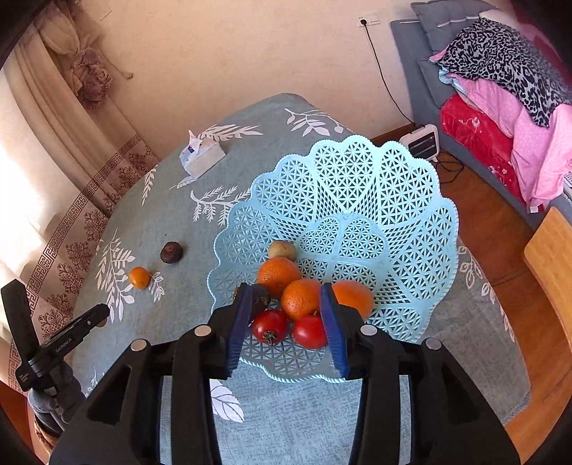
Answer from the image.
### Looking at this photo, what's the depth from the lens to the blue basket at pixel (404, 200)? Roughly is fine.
roughly 172 millimeters

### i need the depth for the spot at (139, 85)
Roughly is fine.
roughly 833 millimeters

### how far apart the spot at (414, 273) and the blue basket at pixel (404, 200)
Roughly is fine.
roughly 66 millimeters

